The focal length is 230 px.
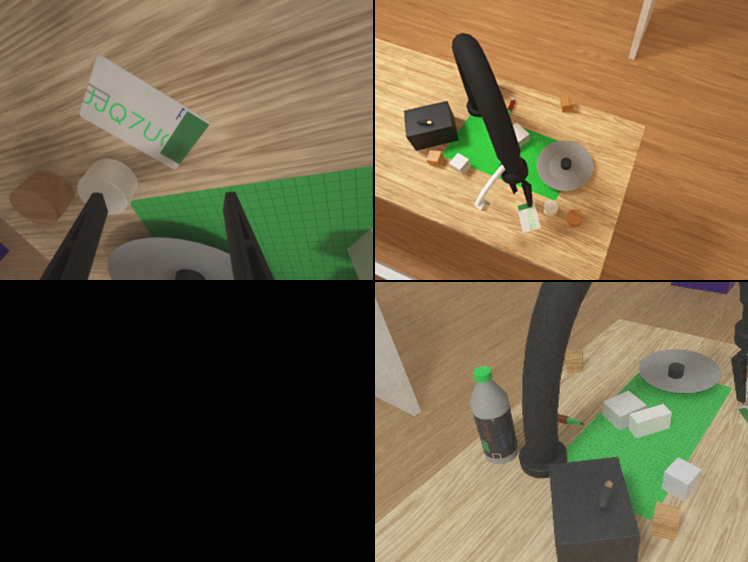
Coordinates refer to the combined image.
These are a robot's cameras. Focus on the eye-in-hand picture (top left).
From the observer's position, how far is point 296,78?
0.440 feet

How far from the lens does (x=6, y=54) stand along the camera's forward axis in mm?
163

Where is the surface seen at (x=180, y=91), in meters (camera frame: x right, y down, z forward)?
(-0.004, -0.031, 0.153)

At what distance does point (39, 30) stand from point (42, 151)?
0.355ft

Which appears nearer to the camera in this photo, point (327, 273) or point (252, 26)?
point (252, 26)

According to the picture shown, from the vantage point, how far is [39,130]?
19.8cm

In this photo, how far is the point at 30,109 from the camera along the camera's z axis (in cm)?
18.6

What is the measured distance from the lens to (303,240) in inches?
8.13

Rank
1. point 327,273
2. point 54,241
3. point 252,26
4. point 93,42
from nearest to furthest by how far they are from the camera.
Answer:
1. point 252,26
2. point 93,42
3. point 327,273
4. point 54,241

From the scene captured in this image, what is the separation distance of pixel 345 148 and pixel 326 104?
36 millimetres

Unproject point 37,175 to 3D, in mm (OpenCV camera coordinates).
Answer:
(-139, 33, 218)

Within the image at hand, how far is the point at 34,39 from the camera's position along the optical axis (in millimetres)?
153

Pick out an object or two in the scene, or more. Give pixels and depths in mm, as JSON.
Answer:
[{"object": "cylinder", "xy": [110, 183], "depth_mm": 178}, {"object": "card", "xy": [140, 114], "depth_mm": 167}]

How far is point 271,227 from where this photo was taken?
0.20m

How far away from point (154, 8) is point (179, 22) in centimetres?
1.6

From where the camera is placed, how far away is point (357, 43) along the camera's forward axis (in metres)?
0.12

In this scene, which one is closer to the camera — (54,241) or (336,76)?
(336,76)

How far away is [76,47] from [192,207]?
15.5 cm
